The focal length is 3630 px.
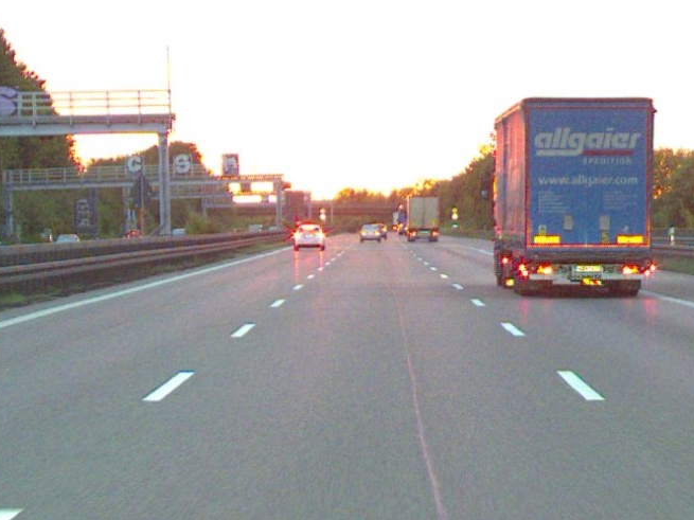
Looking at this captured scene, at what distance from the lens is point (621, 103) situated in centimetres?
7147

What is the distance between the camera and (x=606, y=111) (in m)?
71.6

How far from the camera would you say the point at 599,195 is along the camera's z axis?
71666mm

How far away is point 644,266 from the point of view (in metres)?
71.9
